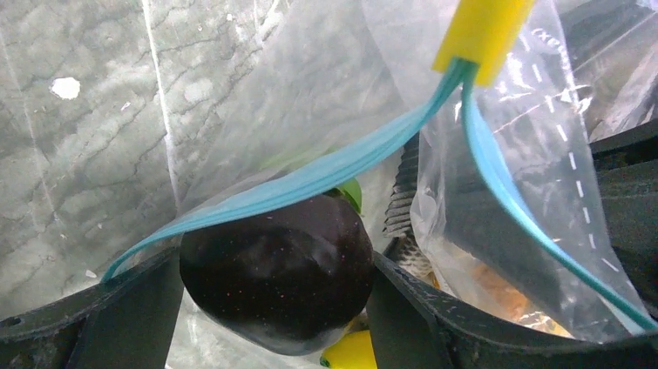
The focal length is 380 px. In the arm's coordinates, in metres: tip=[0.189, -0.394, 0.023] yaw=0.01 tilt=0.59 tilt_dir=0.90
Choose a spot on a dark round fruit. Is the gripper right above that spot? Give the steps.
Dark round fruit: at (276, 267)
Spot straight below the gripper: (272, 255)
Error right in the picture ~ -0.013 m
Error up in the picture ~ 0.020 m (measured parallel to the ground, though from here the point appears below the landing spot)
Picture right, in the arm's axes = (cos(yaw), sin(yaw)) = (cos(0.01), sin(0.01)) = (1.000, 0.010)
Picture up, in the arm's axes = (-sin(yaw), cos(yaw)) = (-0.010, 1.000)
Move = error right * picture right + error up * picture up = -0.013 * (1.000, 0.010) + 0.020 * (-0.010, 1.000) = (-0.013, 0.020) m
Goal = tip + move = (0.189, -0.394) + (-0.013, 0.020) = (0.176, -0.374) m
Distance to move = sqrt((-0.013)**2 + 0.020**2) = 0.024 m
Lined up (within 0.02 m)? 0.024 >= 0.02, so no
